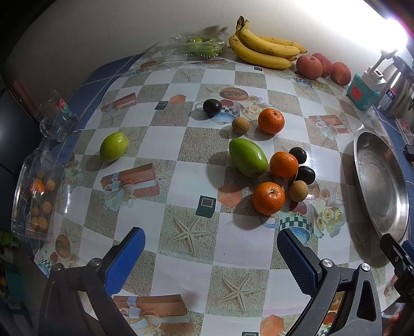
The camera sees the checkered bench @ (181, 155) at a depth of 21.6 cm.
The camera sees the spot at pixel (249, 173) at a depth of 18.0 cm.
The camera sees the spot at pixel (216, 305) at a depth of 14.1 cm.
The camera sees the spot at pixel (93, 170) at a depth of 21.7 cm.
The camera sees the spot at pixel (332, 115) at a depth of 23.9 cm.
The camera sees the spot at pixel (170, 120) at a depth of 24.3 cm.
